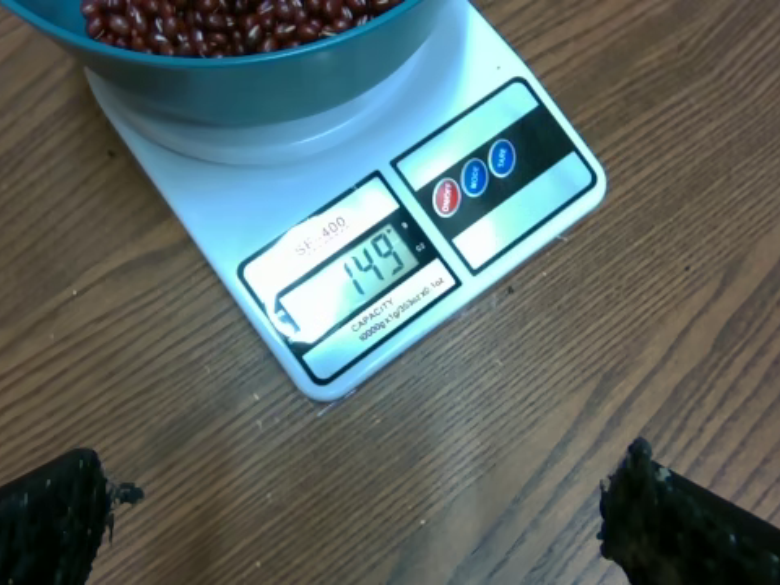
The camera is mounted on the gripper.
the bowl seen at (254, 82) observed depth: 13.7 cm
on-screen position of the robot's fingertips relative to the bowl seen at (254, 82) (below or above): below
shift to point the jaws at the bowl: 2.9 cm left / 6.1 cm up
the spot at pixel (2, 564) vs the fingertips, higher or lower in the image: lower
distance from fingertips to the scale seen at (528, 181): 15.7 cm
